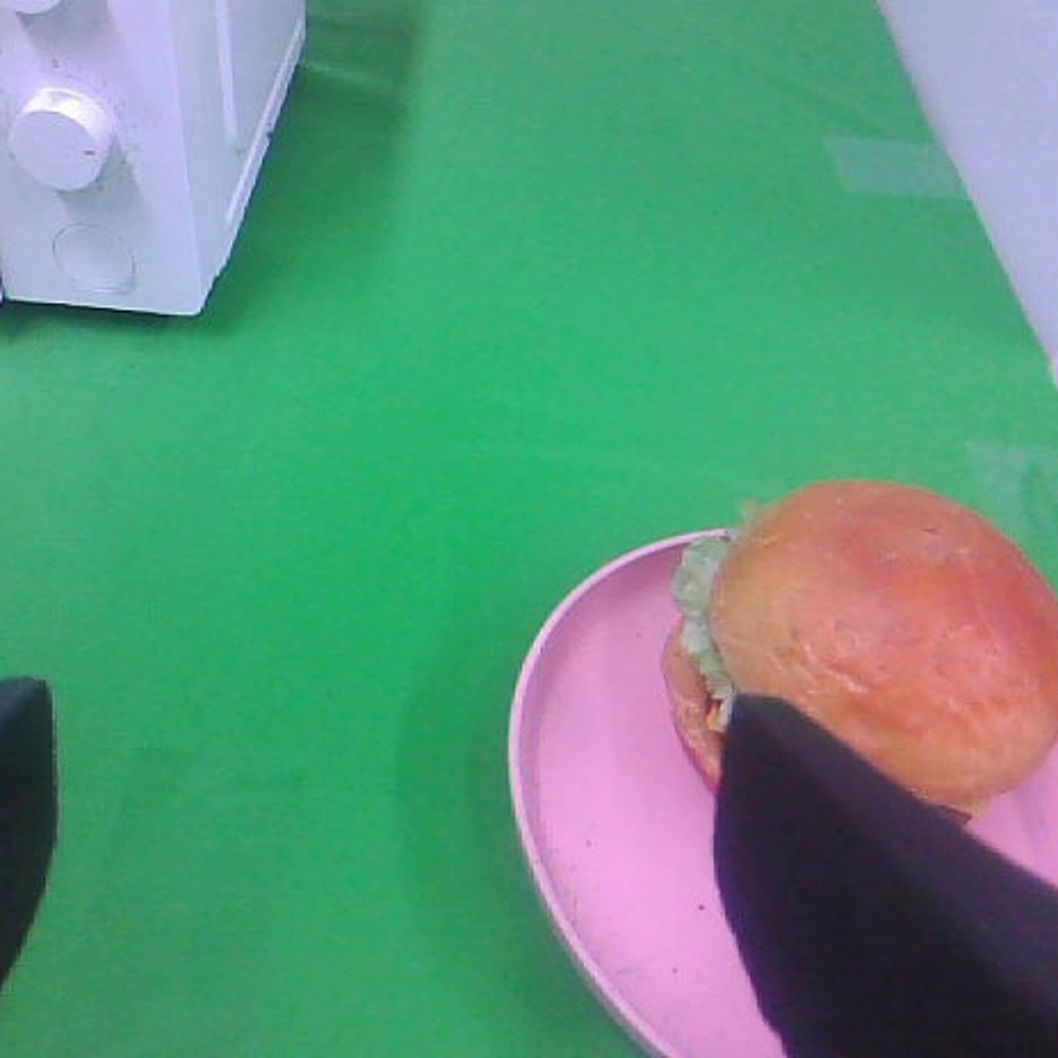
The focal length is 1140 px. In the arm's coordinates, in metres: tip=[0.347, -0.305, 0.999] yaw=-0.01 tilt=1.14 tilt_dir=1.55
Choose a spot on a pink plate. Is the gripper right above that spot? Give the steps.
Pink plate: at (605, 806)
Spot straight below the gripper: below the image
Error right in the image: about 0.079 m
Error up in the image: about 0.119 m
Image right, in the arm's axes = (cos(yaw), sin(yaw)) = (cos(-0.01), sin(-0.01)) = (1.000, -0.010)
Image up, in the arm's axes = (-sin(yaw), cos(yaw)) = (0.010, 1.000)
Move = error right * image right + error up * image up = 0.079 * (1.000, -0.010) + 0.119 * (0.010, 1.000) = (0.080, 0.118) m
Goal = tip + move = (0.347, -0.305) + (0.080, 0.118) = (0.427, -0.187) m
Length of the move = sqrt(0.080^2 + 0.118^2) = 0.143 m
Lined up (within 0.02 m)? 0.143 >= 0.02, so no
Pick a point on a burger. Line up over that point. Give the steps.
Burger: at (890, 625)
Spot straight below the gripper: below the image
Error right in the image: about 0.138 m
Error up in the image: about 0.119 m
Image right, in the arm's axes = (cos(yaw), sin(yaw)) = (cos(-0.01), sin(-0.01)) = (1.000, -0.010)
Image up, in the arm's axes = (-sin(yaw), cos(yaw)) = (0.010, 1.000)
Move = error right * image right + error up * image up = 0.138 * (1.000, -0.010) + 0.119 * (0.010, 1.000) = (0.139, 0.118) m
Goal = tip + move = (0.347, -0.305) + (0.139, 0.118) = (0.486, -0.187) m
Length of the move = sqrt(0.139^2 + 0.118^2) = 0.182 m
Lined up to begin with (within 0.02 m)? 0.182 >= 0.02, so no
